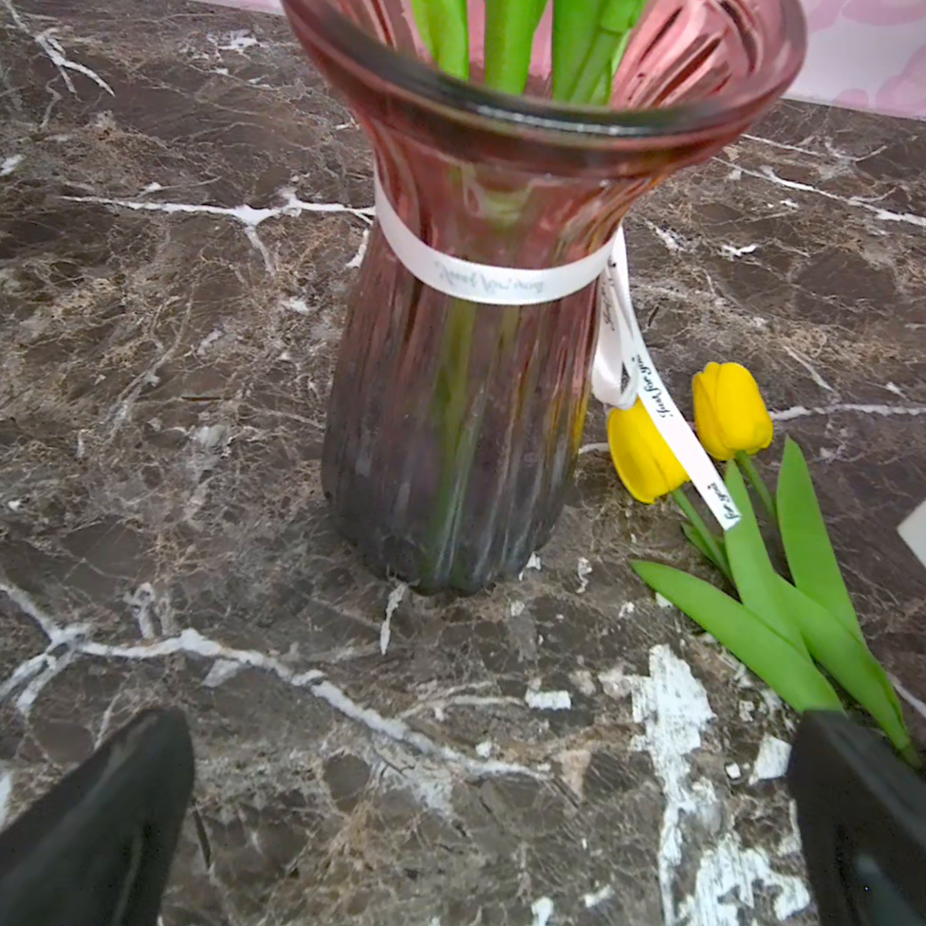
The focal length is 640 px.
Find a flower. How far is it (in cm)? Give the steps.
Location: (732, 420)
Edge pixels: (713, 364), (742, 452)
Apparent size = √((742 - 713)² + (452 - 364)²) = 93 px
Physical size ≈ 4.2 cm
Depth = focal length × physical size / apparent size = 640 × 4.2 / 93 = 28.9 cm
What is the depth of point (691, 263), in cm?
39.9
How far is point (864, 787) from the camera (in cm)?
8.1
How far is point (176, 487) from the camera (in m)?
0.28
